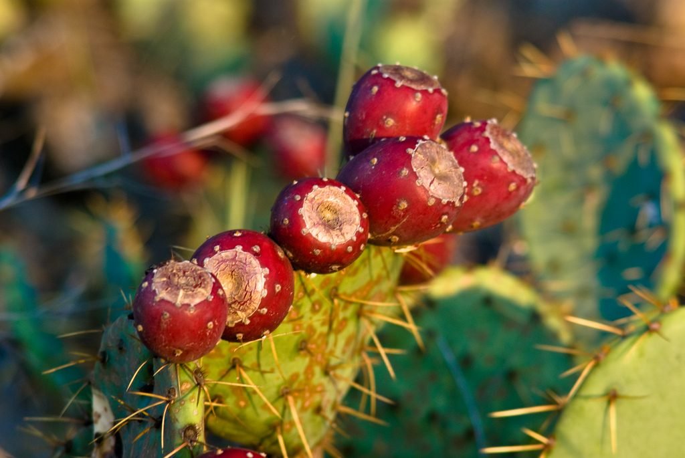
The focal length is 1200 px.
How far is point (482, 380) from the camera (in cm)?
60.8
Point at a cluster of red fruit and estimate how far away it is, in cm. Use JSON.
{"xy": [341, 216], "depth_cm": 43.2}
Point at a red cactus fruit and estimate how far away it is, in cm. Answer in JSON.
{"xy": [405, 189], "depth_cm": 43.5}
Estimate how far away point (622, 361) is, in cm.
49.1
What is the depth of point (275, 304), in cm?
42.9
